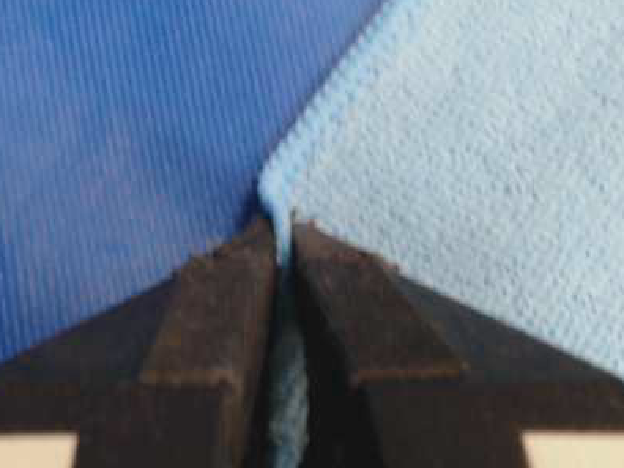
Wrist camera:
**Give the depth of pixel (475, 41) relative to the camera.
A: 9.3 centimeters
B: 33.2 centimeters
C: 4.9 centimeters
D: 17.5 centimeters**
D

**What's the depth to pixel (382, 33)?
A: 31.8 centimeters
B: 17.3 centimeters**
B

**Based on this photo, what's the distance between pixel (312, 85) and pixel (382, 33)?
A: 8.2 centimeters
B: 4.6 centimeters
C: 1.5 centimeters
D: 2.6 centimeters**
C

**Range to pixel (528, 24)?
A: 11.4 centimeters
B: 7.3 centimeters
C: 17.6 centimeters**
C

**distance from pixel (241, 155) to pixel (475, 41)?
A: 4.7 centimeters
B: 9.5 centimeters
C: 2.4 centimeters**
A

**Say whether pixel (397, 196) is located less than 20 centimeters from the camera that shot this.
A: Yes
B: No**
A

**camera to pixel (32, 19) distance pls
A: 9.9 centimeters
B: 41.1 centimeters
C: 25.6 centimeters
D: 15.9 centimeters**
D

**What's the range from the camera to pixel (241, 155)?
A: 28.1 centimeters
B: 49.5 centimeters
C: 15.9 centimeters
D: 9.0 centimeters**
C

